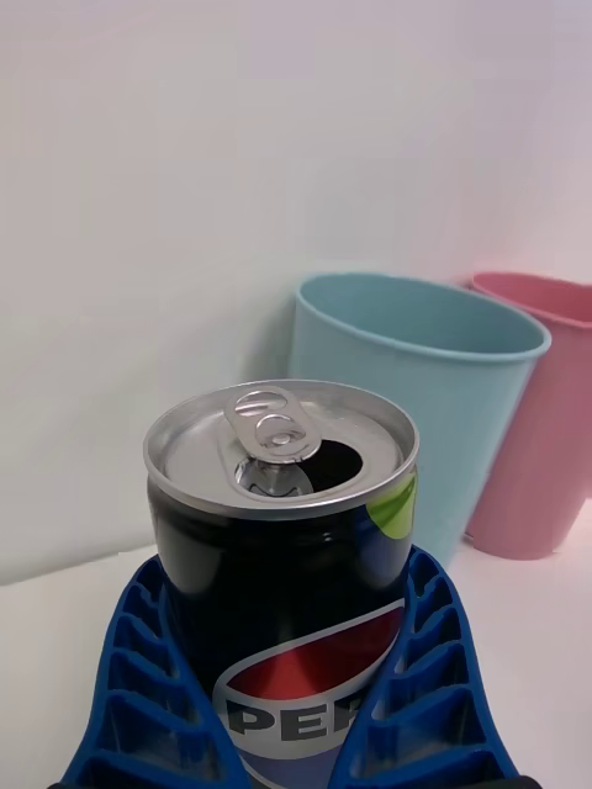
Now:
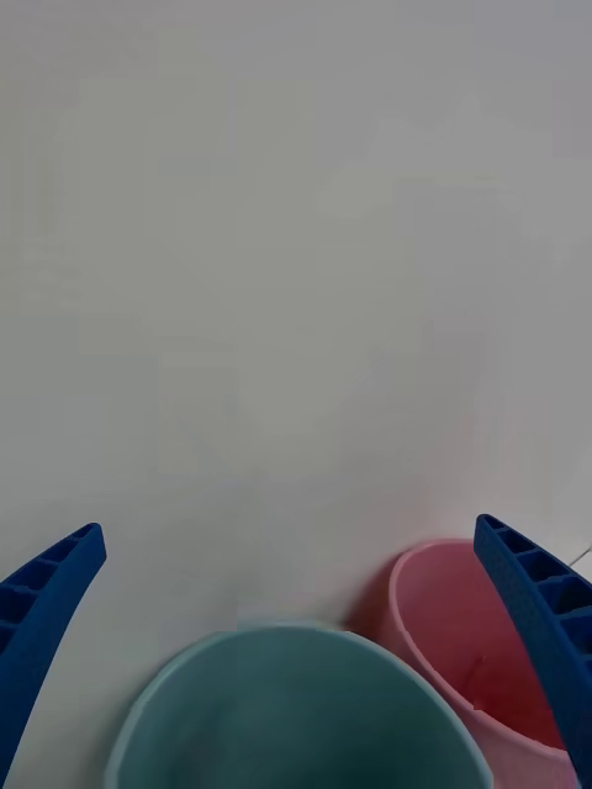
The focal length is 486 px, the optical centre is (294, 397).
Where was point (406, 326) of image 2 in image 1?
[492, 37]
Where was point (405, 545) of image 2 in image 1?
[486, 264]
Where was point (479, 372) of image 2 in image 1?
[553, 107]
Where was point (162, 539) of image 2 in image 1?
[322, 162]
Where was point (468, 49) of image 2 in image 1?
out of view
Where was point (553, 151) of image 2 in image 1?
out of view
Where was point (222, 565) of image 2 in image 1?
[356, 206]
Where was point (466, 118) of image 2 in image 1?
out of view
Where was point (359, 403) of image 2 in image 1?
[454, 99]
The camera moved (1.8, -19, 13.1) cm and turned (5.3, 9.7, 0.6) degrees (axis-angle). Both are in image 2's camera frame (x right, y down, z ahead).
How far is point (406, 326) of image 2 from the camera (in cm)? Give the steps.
In image 1: (492, 37)
Lens distortion: small
Without the rotation = (492, 37) rotated by (-5.3, -9.7, -0.6) degrees = (390, 116)
Disparity in y = 116 - 326 = -210 px
Pixels from centre = 116 - 397 = -281 px
Depth = (focal length * move down - pixels from centre * move ahead) / disparity = (486 * (-19) - (-281) * 13.1) / (-210) = (-9234 - (-3681.1)) / (-210) = -5552.9 / (-210) = 26.4 cm
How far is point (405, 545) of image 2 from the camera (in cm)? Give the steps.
In image 1: (486, 264)
Lens distortion: small
Without the rotation = (486, 264) rotated by (-5.3, -9.7, -0.6) degrees = (392, 315)
Disparity in y = 315 - 545 = -230 px
Pixels from centre = 315 - 397 = -82 px
Depth = (focal length * move down - pixels from centre * move ahead) / disparity = (486 * (-19) - (-82) * 13.1) / (-230) = (-9234 - (-1074.2)) / (-230) = -8159.8 / (-230) = 35.5 cm
